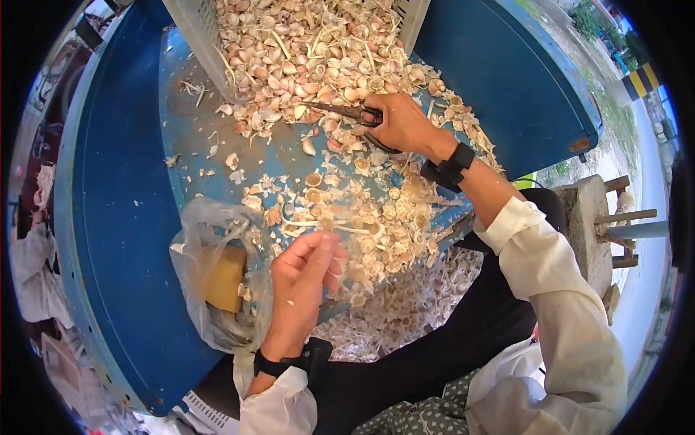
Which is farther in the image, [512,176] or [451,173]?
[512,176]

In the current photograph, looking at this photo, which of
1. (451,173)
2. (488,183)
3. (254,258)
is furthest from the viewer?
(254,258)

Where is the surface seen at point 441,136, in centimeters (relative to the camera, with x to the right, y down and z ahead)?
(11.9, -10.2, 25.1)

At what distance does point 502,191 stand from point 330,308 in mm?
297

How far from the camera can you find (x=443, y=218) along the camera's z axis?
35.1 centimetres

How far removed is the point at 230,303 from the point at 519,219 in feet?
1.330

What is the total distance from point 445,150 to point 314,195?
204 millimetres

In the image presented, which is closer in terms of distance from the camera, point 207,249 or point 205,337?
point 205,337

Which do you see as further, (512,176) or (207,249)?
(512,176)

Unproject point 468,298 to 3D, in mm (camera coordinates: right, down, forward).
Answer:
(227, 152, 354)

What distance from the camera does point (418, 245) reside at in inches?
13.15

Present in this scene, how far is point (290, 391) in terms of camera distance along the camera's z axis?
200 millimetres

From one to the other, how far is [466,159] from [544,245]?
145 mm

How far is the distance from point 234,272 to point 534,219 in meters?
0.413

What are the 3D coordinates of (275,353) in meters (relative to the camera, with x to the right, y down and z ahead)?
(-0.079, 0.150, 0.202)

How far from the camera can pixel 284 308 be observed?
20.9 centimetres

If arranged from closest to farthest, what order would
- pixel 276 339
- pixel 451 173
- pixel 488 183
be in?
1. pixel 276 339
2. pixel 488 183
3. pixel 451 173

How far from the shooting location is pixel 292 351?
21.4 cm

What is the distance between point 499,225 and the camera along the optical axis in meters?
0.220

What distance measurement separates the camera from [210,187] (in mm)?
343

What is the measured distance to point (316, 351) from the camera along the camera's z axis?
0.247 metres

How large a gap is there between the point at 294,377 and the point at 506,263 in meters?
0.297

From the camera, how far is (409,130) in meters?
0.261
